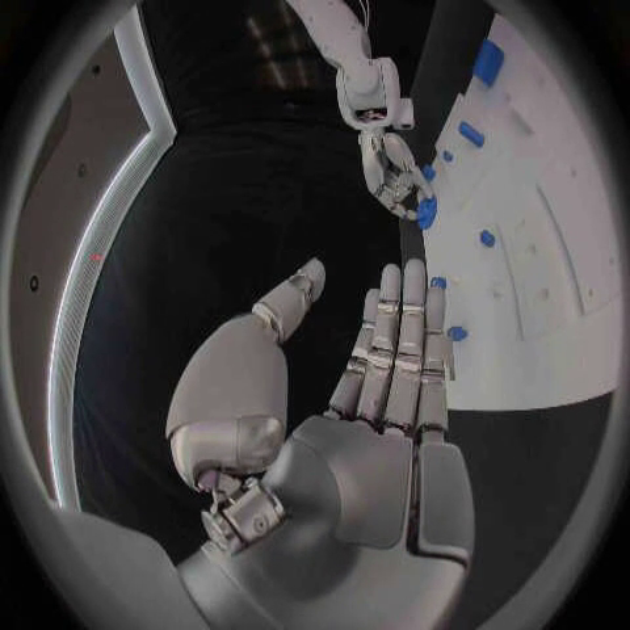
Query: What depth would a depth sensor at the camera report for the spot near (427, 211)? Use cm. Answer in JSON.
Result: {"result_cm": 29.5}
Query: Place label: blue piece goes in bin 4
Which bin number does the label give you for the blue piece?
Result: Bin 4
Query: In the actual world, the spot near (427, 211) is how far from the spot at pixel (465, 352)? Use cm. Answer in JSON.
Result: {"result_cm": 22.8}
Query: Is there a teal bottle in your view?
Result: No, there is no teal bottle in view.
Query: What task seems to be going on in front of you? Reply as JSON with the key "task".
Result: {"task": "handling small blue objects at a white work surface with a robotic hand"}
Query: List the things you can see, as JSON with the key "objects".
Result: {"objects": ["grey robotic hand in the foreground", "second robotic arm and hand", "small blue objects", "white work surface", "bright light strip"]}
